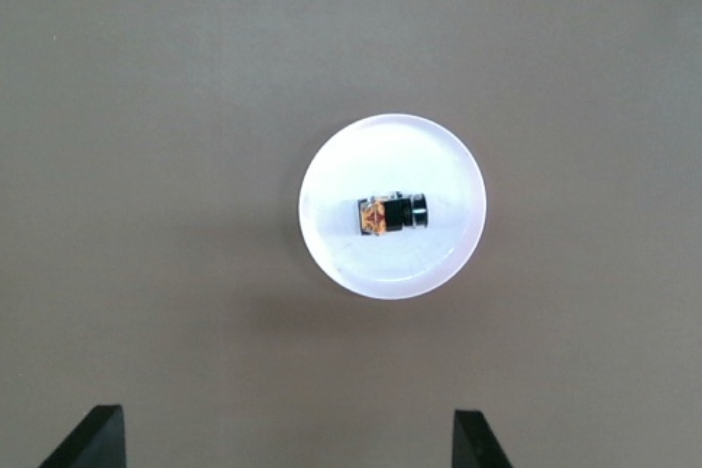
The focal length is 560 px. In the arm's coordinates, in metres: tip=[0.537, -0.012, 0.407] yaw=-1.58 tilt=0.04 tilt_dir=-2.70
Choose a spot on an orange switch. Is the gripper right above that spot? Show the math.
Orange switch: pixel (391, 216)
Going straight down, the gripper lands at: (309, 219)
Offset right in the picture ~ 0.080 m
Offset up in the picture ~ 0.006 m
Picture right, in the arm's axes = (cos(yaw), sin(yaw)) = (cos(-1.58), sin(-1.58)) = (-0.009, -1.000)
Picture up, in the arm's axes = (-sin(yaw), cos(yaw)) = (1.000, -0.009)
Move = offset right * picture right + offset up * picture up = 0.080 * (-0.009, -1.000) + 0.006 * (1.000, -0.009) = (0.005, -0.080) m
New position = tip + move = (0.537, -0.012) + (0.005, -0.080) = (0.542, -0.092) m
Distance to move = sqrt(0.005**2 + (-0.080)**2) = 0.080 m
Lined up (within 0.02 m)? 0.080 >= 0.02, so no
